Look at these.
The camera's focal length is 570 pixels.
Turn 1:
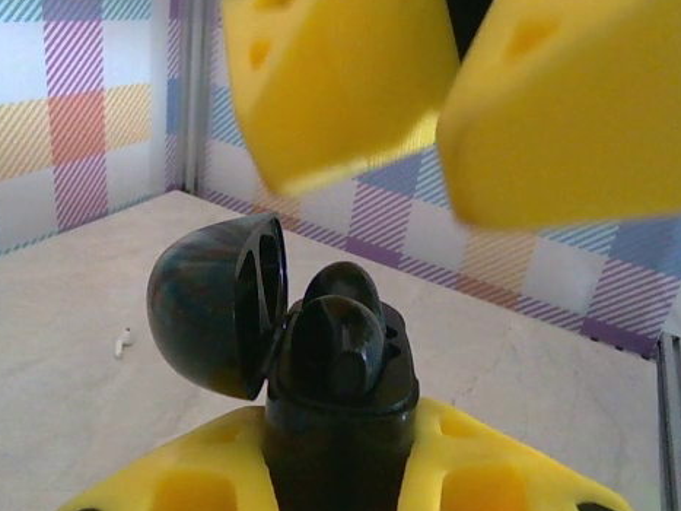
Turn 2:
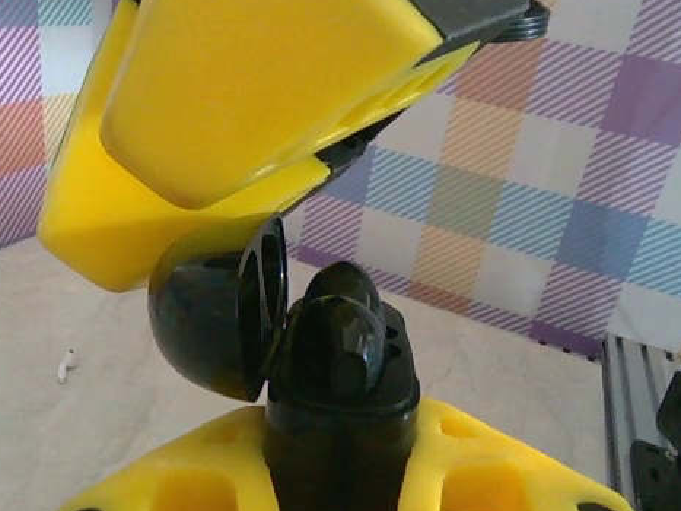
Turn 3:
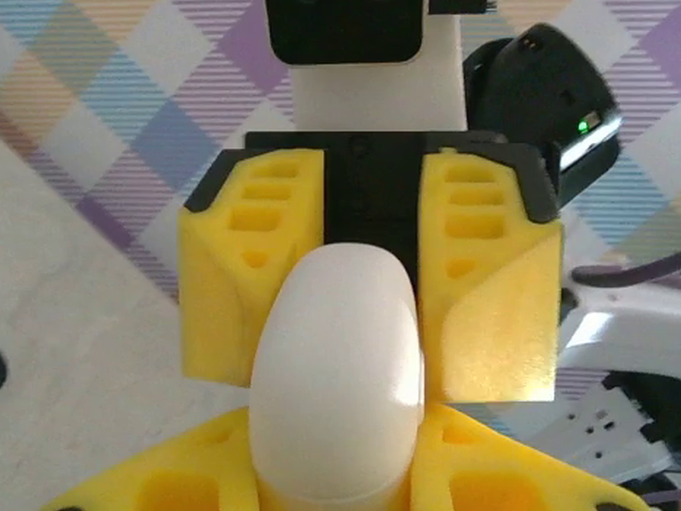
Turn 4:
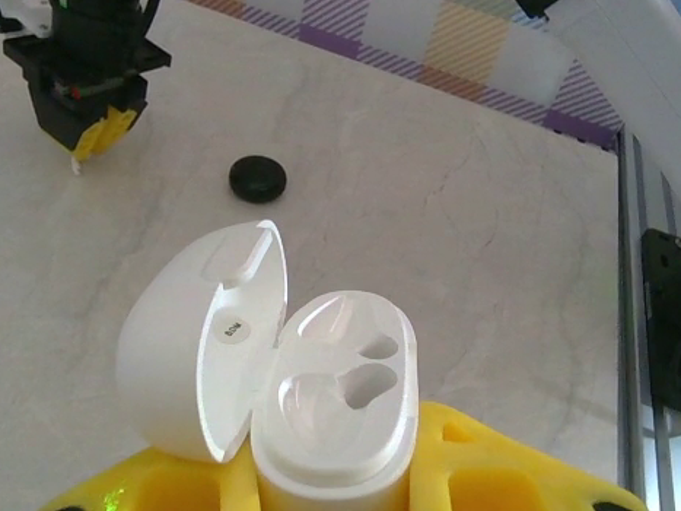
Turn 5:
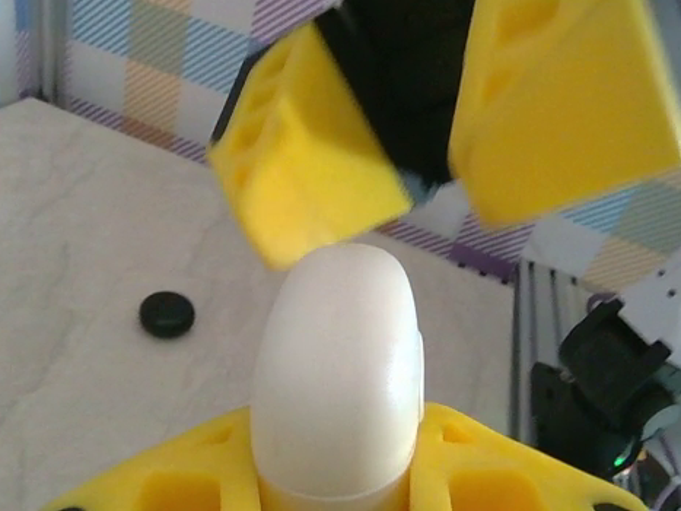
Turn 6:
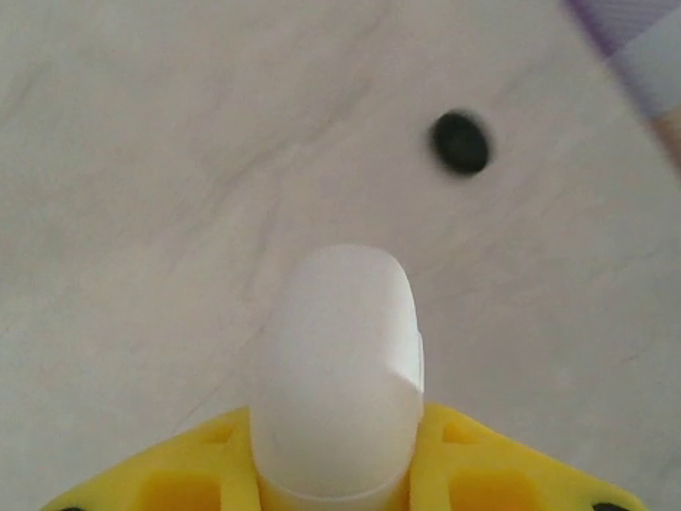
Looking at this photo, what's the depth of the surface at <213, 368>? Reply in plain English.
Close to 28.1 cm.
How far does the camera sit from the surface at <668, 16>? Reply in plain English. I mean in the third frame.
Around 63.2 cm.
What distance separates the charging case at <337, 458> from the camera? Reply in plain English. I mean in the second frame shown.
It's 6.9 cm away.
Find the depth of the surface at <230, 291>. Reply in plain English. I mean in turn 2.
Depth: 6.8 cm.
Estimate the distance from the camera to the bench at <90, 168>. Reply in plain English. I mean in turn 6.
Maybe 28.3 cm.
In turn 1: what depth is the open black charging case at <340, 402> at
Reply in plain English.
It's about 6.9 cm away.
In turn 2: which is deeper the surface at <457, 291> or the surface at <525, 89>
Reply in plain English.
The more distant is the surface at <457, 291>.
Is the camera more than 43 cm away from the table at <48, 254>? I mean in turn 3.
yes
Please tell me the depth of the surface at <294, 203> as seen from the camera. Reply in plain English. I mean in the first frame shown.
The surface at <294, 203> sits about 90.7 cm away.
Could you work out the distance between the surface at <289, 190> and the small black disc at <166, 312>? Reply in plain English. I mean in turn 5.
Looks like 41.6 cm.
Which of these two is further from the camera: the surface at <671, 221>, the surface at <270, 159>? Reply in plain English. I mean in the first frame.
I think the surface at <671, 221>.
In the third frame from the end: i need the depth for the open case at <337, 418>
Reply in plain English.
Estimated at 7.3 cm.
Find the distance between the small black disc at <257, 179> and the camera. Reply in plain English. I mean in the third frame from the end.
It's 47.9 cm away.
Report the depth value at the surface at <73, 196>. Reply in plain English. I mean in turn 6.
Around 27.4 cm.
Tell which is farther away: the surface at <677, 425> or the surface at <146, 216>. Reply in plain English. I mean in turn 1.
The surface at <146, 216> is the more distant one.
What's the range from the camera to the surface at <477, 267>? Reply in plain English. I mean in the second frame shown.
It's about 78.8 cm away.
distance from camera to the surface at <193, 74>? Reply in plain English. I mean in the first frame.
86.9 cm or so.
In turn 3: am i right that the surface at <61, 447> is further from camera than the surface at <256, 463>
yes
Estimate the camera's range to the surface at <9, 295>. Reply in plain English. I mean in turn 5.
It's roughly 49.4 cm from the lens.
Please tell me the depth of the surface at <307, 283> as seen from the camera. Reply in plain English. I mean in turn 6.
Maybe 7.8 cm.
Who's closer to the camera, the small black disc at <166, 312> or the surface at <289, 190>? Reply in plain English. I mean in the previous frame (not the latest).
Pretty sure it's the surface at <289, 190>.
